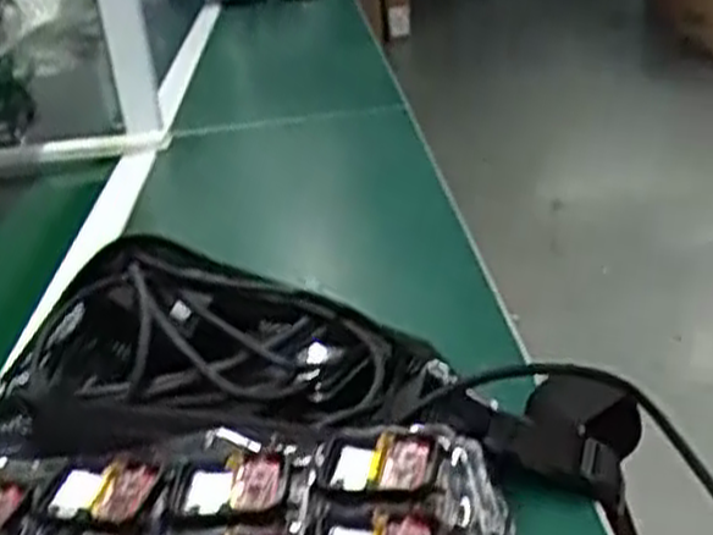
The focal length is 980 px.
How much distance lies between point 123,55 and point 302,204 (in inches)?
14.21

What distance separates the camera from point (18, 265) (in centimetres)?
123.6

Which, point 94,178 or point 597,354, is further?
point 597,354

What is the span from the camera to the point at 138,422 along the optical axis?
41.9cm

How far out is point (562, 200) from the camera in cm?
246.8

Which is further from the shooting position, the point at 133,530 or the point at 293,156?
the point at 293,156

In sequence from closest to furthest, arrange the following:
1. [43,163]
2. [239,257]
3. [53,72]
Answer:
1. [43,163]
2. [239,257]
3. [53,72]

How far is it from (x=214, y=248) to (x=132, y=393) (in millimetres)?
1142

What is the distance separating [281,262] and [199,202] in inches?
6.88

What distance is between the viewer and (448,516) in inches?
13.27

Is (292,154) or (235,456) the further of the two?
(292,154)

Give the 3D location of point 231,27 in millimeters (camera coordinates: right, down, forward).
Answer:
(-323, -619, 2516)

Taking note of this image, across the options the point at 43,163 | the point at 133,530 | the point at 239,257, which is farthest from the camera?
the point at 239,257

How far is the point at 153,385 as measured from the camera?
43.8 centimetres

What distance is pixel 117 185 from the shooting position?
1.218 meters

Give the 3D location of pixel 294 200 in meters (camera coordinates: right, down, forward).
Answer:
(-0.090, -0.097, 1.420)

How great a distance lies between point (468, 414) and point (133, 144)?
0.802 metres

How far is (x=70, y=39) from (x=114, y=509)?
92.51 inches

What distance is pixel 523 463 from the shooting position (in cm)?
47.1

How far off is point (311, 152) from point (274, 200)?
0.520ft

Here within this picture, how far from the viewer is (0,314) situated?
126.6 centimetres

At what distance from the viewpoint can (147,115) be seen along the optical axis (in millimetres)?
1191

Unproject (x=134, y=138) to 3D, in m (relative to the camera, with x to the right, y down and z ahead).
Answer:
(-0.266, -0.154, 1.168)
